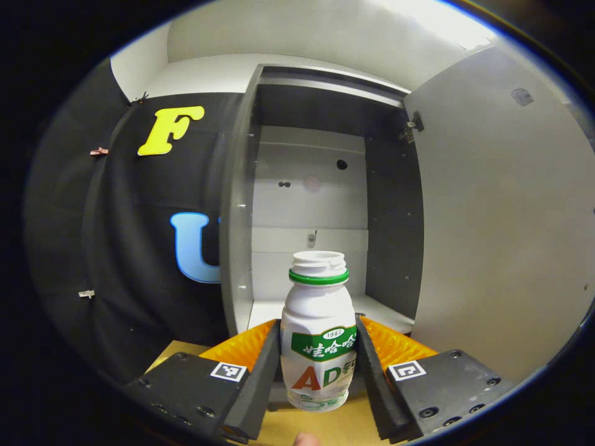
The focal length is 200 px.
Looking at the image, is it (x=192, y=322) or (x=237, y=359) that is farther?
(x=192, y=322)

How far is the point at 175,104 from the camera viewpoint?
0.56 m

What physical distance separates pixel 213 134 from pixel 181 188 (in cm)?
24.0

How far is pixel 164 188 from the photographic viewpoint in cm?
55.5

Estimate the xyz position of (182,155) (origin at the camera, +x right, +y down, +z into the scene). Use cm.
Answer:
(-40.6, -26.3, 57.2)

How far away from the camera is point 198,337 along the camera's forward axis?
1.823ft

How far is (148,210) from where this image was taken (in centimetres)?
55.0

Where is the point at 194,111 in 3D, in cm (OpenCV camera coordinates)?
(-41.3, -48.7, 58.2)

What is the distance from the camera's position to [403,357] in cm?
8.4

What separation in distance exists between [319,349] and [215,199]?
1.933ft

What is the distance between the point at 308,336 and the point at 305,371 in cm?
4.3

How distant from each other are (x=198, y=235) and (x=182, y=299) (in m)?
0.27

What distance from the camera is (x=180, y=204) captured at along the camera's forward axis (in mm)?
569

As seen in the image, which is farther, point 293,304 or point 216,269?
point 216,269

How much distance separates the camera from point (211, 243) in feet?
1.95

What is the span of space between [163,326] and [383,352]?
793 millimetres

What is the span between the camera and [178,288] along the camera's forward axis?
0.56 m

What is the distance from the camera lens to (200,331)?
1.840 ft

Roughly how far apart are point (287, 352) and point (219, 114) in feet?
2.62

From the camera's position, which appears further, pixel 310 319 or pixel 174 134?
pixel 174 134

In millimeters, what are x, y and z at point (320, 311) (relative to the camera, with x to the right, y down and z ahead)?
(15, 68, 122)
